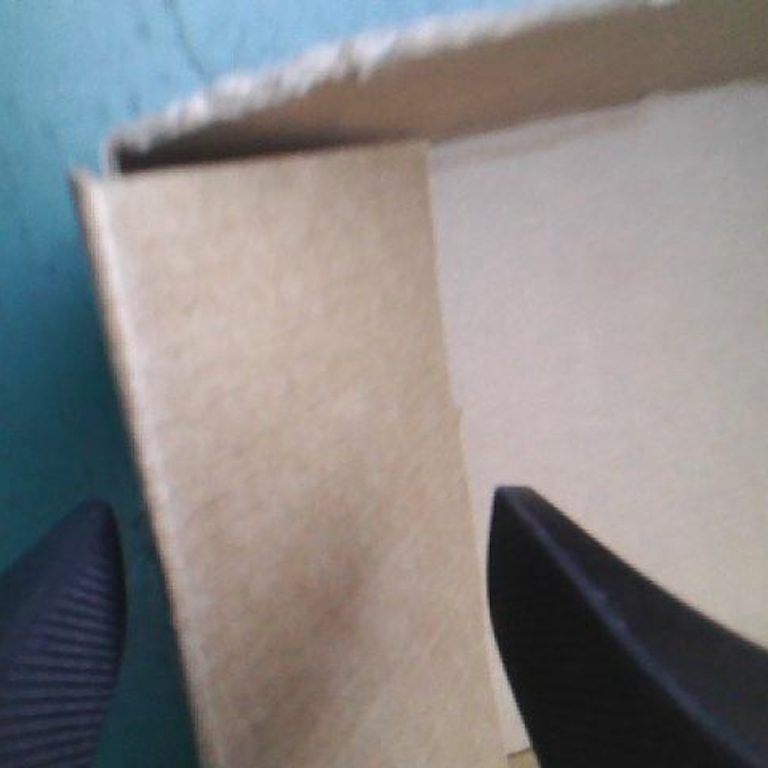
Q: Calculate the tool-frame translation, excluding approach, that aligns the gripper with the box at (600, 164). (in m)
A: Move 0.087 m right and 0.039 m up.
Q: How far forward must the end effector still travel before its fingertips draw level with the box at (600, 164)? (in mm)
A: Around 132 mm to go.
